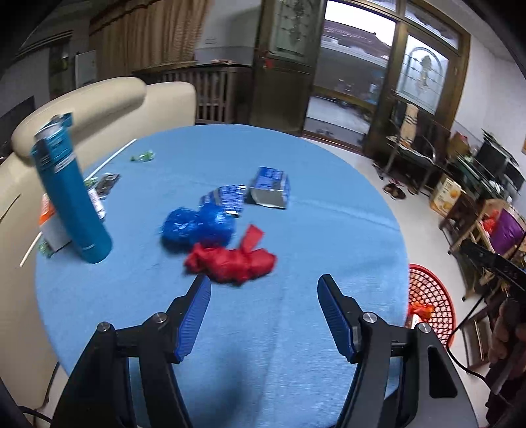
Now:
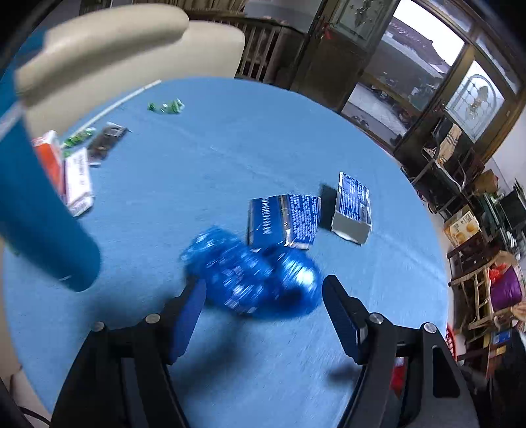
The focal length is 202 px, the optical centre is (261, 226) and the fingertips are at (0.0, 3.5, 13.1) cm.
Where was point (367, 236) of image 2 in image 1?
[287, 201]
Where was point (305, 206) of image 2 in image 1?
[232, 190]
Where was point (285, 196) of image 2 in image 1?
[218, 188]
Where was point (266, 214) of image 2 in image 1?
[207, 201]
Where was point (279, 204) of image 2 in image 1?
[215, 194]
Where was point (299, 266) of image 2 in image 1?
[218, 213]
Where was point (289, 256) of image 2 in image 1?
[213, 210]
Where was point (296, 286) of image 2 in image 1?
[216, 223]
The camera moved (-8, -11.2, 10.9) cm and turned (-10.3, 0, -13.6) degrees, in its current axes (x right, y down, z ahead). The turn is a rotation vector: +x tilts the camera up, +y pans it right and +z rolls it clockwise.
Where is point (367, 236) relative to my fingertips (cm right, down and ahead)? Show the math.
Match in image 1: (287, 201)
Lens distortion: too large to triangulate
Estimated depth ≈ 24.2 cm
Right of the camera ≈ 14.1 cm
Down from the camera ≈ 1.4 cm
From the fingertips = (right, down, depth) − fingertips = (14.1, 1.4, 24.2) − (0.0, 3.5, 13.1) = (14.1, -2.1, 11.1) cm
Would closing now pinch that exact spot? no
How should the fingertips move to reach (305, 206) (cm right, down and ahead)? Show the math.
Match in image 1: (232, 190)
Lens distortion: small
Corrected for the turn = (232, 190) rotated by (10.3, 0, 13.6) degrees = (245, 145)
Parallax in y = 145 − 206 = -61 px
Pixels from centre = 145 − 226 = -81 px
Depth = (focal length × move down − pixels from centre × move ahead) ÷ parallax = (202 × (-11.2) − (-81) × 10.9) ÷ (-61) = (-2262.4 − (-882.9)) ÷ (-61) = -1379.5 ÷ (-61) = 22.6 cm
Right of the camera = (x − centre x) × depth ÷ focal length = (305 − 261) × 22.6 ÷ 202 = 4.9 cm
Down from the camera = (y − centre y) × depth ÷ focal length = (206 − 226) × 22.6 ÷ 202 = -2.2 cm
From the fingertips = (right, down, depth) − fingertips = (4.9, -2.2, 22.6) − (0.0, 3.5, 13.1) = (4.9, -5.7, 9.5) cm
Would closing now pinch that exact spot? no
